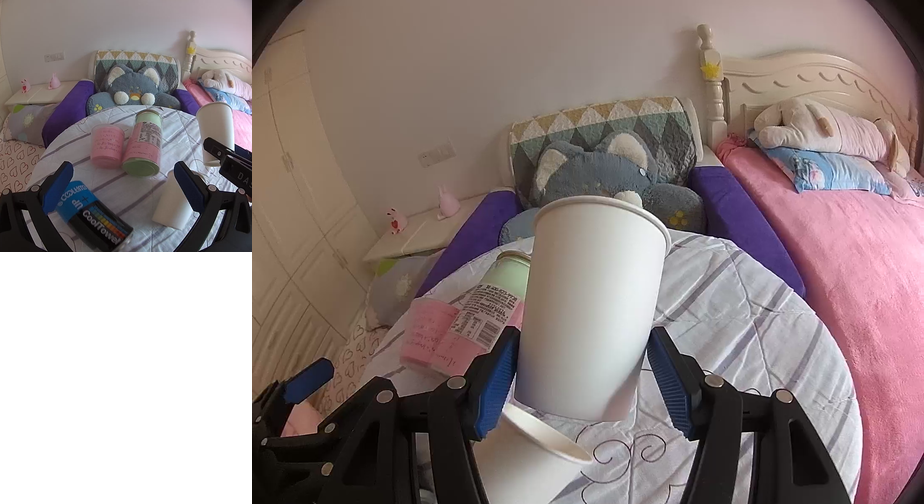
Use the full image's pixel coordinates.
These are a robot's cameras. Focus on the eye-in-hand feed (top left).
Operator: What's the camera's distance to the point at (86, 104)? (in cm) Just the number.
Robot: 73.2
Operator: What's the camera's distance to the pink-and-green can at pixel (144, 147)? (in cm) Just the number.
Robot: 19.0
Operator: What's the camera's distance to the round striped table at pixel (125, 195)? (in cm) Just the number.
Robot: 18.6
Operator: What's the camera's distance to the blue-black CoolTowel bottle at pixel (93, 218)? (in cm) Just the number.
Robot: 10.8
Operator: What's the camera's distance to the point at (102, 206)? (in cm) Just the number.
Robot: 13.2
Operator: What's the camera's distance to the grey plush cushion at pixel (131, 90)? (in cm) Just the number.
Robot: 77.9
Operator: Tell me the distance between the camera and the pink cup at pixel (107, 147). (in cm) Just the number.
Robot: 20.0
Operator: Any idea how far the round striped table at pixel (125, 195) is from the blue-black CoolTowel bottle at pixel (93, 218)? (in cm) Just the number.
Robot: 8.7
